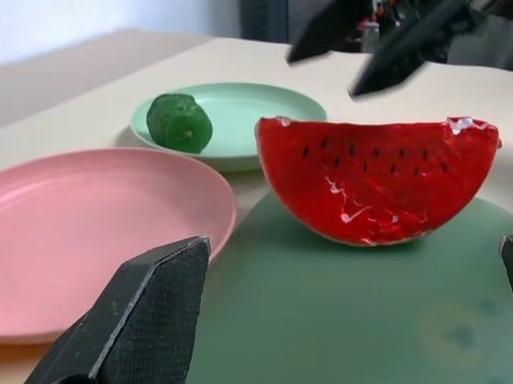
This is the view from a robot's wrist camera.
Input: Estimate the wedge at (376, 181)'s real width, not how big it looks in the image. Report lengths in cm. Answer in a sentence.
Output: Measured across, the wedge at (376, 181) comes to 7.8 cm.
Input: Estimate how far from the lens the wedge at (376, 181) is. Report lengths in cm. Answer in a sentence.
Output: The z-distance from the camera to the wedge at (376, 181) is 27.4 cm.
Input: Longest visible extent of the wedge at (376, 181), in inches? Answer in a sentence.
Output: The real-world length of the wedge at (376, 181) comes to approximately 5.5 in.
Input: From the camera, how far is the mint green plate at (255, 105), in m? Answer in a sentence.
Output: The mint green plate at (255, 105) has a depth from the camera of 0.499 m.
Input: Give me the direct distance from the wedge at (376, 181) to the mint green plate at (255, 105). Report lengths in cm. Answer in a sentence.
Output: The real-world distance between the wedge at (376, 181) and the mint green plate at (255, 105) is approximately 27.3 cm.
